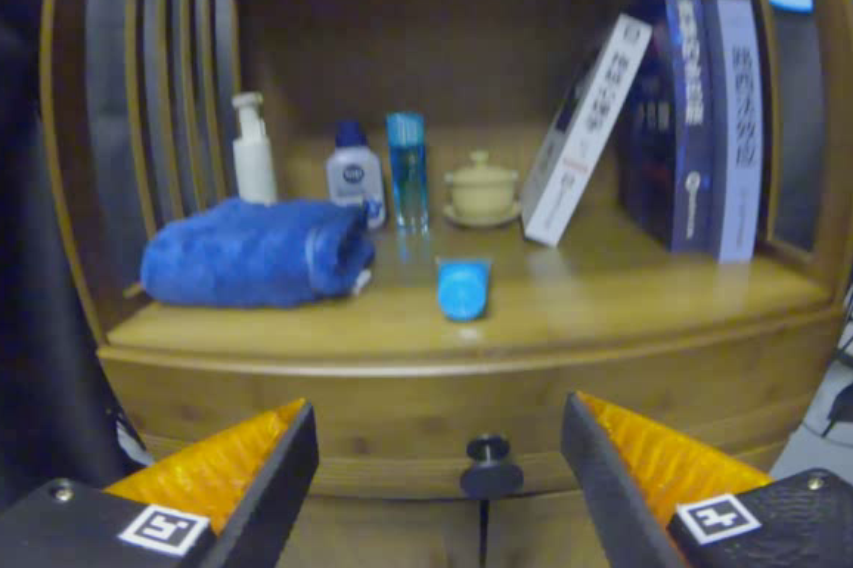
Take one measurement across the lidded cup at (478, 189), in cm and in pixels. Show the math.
True size: about 7.5 cm
Opposite edges: (445, 188), (516, 191)
Size in the image = sqrt((516 - 445)^2 + (191 - 188)^2) = 71 px
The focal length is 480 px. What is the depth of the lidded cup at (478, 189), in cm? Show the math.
Distance from the camera = focal length * true size / size in the image = 480 * 7.5 / 71 = 50.7 cm
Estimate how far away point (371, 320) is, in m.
0.31
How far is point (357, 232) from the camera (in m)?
0.41
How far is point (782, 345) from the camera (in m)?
0.26
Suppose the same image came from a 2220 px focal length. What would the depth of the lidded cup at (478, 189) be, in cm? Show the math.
Distance from the camera = focal length * true size / size in the image = 2220 * 7.5 / 71 = 234.5 cm
